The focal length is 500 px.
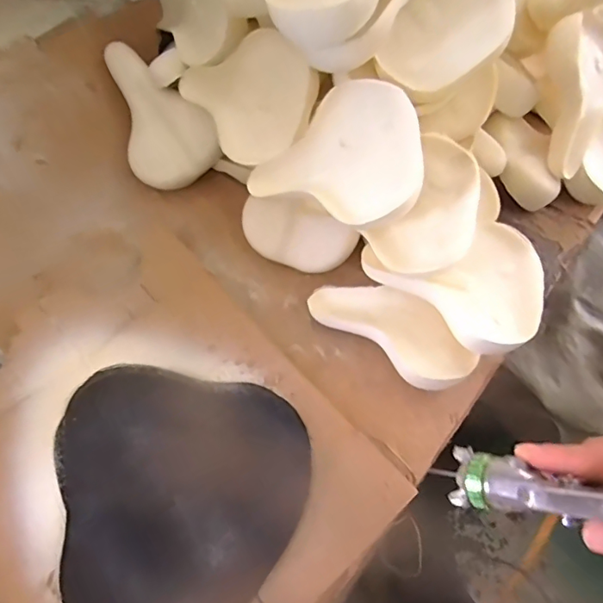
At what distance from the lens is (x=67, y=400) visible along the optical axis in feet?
2.418

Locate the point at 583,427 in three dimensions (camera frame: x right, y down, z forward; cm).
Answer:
(62.1, 27.8, 109.9)

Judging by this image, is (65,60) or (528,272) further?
(65,60)

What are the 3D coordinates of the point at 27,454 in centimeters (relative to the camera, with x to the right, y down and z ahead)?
(-38.3, 21.4, 69.9)

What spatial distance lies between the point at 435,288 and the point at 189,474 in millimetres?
438

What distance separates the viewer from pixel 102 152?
897 millimetres

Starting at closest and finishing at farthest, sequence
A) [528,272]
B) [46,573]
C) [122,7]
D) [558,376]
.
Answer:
[46,573] < [528,272] < [122,7] < [558,376]

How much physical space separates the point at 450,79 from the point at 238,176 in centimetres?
40.1

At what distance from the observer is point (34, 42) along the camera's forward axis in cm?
80.9

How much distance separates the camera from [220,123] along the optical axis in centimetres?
77.4

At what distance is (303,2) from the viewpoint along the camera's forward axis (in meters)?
0.606

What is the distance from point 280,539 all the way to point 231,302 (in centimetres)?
36.1

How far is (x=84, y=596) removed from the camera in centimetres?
62.3

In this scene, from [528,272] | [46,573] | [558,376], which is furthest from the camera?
[558,376]

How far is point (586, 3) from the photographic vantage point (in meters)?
0.874

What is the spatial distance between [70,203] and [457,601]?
1.291 metres

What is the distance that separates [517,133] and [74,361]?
0.860 meters

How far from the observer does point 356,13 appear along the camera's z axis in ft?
1.942

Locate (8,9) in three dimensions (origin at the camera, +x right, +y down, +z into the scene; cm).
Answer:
(-45.2, -44.9, 76.8)

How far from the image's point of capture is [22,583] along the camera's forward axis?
62.4 centimetres

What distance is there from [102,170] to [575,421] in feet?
3.605

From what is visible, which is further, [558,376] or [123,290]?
[558,376]

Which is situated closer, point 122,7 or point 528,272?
point 528,272
